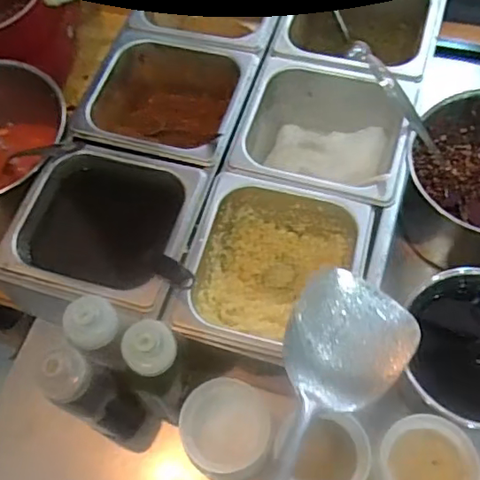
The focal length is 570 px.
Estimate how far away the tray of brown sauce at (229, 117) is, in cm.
67.8
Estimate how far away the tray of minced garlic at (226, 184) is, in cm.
56.2
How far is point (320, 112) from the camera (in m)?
0.59
